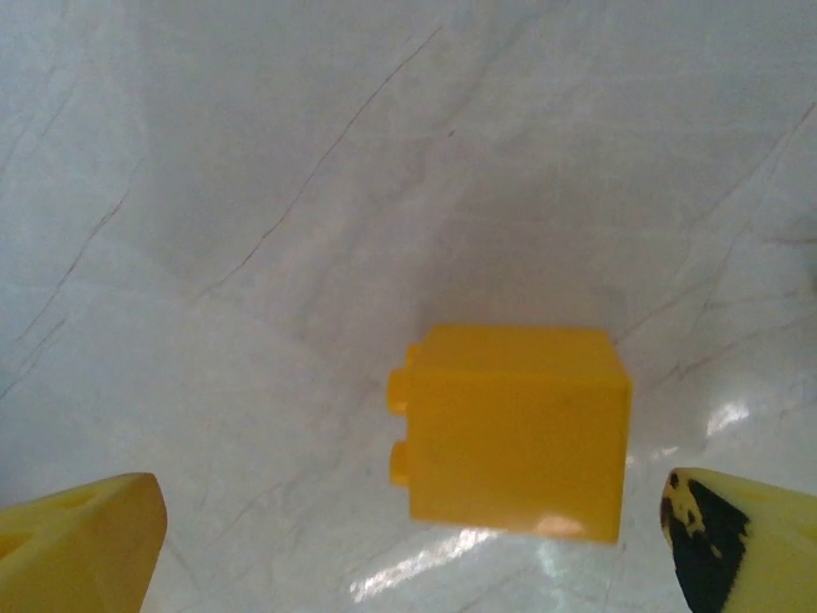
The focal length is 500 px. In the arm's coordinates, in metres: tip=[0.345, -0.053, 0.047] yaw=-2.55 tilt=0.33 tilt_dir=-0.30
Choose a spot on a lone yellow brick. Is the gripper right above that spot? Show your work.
Lone yellow brick: at (517, 431)
Spot straight below the gripper: (414, 488)
Error right in the picture ~ 0.019 m
Error up in the picture ~ 0.014 m
Picture right, in the arm's axes = (cos(yaw), sin(yaw)) = (cos(-2.55), sin(-2.55)) = (-0.830, -0.558)
Picture up, in the arm's axes = (-sin(yaw), cos(yaw)) = (0.558, -0.830)
Move = error right * picture right + error up * picture up = 0.019 * (-0.830, -0.558) + 0.014 * (0.558, -0.830) = (-0.008, -0.022) m
Goal = tip + move = (0.345, -0.053) + (-0.008, -0.022) = (0.337, -0.075) m
Distance to move = sqrt((-0.008)**2 + (-0.022)**2) = 0.023 m
Lined up (within 0.02 m)? 0.023 >= 0.02, so no
